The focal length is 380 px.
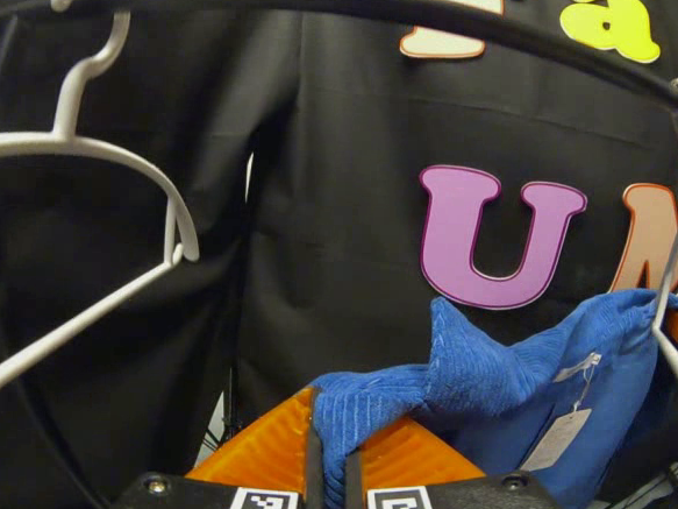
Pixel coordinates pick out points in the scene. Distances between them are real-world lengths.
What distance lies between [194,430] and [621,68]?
882 mm

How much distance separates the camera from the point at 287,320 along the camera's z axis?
0.78m

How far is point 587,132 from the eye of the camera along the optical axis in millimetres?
523

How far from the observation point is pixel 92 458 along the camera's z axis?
420 mm

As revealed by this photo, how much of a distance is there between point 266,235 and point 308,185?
15.0 centimetres

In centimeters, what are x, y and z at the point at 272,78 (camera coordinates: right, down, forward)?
(-13.0, -38.5, 63.9)

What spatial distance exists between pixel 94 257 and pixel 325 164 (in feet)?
1.53

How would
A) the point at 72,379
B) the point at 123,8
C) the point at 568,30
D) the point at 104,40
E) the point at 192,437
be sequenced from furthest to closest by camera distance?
the point at 192,437, the point at 568,30, the point at 72,379, the point at 104,40, the point at 123,8

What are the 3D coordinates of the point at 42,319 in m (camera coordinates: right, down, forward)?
(-0.365, 0.103, 0.347)

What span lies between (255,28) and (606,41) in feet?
2.33

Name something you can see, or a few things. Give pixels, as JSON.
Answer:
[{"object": "blue garment", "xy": [508, 379]}]

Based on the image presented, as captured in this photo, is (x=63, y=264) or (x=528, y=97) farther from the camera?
(x=528, y=97)

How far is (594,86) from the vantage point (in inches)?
19.74

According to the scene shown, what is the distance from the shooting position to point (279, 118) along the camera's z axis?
2.294ft

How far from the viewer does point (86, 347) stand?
419 mm

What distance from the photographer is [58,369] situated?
1.231 ft

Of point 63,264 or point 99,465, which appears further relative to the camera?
point 99,465

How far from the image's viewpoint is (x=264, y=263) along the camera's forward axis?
0.78 meters
